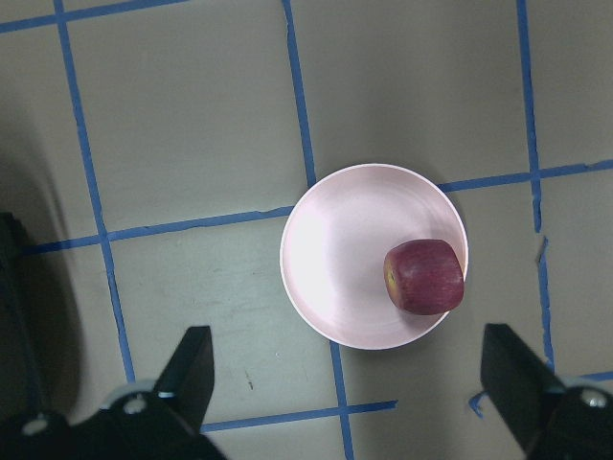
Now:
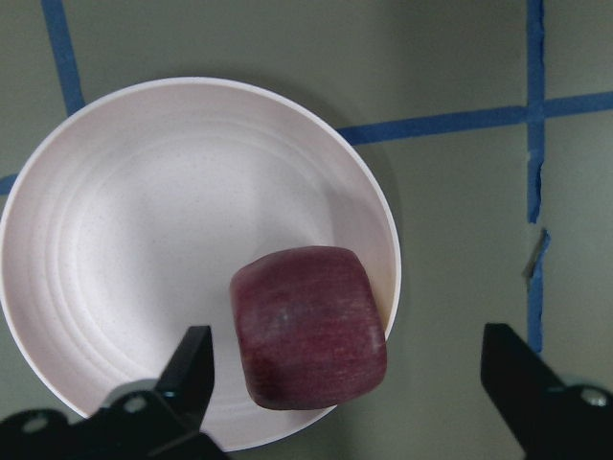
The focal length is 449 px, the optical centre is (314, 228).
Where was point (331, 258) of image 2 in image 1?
[436, 242]
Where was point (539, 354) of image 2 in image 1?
[548, 308]
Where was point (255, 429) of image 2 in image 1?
[391, 339]
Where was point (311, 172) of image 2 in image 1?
[421, 206]
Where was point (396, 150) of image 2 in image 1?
[463, 195]
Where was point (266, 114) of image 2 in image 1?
[402, 179]
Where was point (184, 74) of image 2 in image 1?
[361, 161]
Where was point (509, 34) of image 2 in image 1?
[517, 138]
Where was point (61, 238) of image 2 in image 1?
[302, 237]
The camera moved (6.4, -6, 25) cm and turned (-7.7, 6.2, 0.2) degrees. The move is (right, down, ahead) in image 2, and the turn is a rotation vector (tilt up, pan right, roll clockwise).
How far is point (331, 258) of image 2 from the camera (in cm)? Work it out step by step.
Match in image 1: (436, 242)
Lens distortion: small
Without the rotation = (436, 242) rotated by (7.7, -6.2, -0.2) degrees = (385, 181)
Shift in y = 181 − 258 = -77 px
Pixels from centre = 181 − 228 = -47 px
Depth = (focal length × move down − pixels from centre × move ahead) / shift = (449 × (-6) − (-47) × 25) / (-77) = (-2694 − (-1175)) / (-77) = -1519 / (-77) = 19.7 cm
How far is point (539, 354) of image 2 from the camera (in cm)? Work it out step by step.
Match in image 1: (548, 308)
Lens distortion: small
Without the rotation = (548, 308) rotated by (7.7, -6.2, -0.2) degrees = (487, 244)
Shift in y = 244 − 354 = -110 px
Pixels from centre = 244 − 228 = 16 px
Depth = (focal length × move down − pixels from centre × move ahead) / shift = (449 × (-6) − 16 × 25) / (-110) = (-2694 − 400) / (-110) = -3094 / (-110) = 28.1 cm
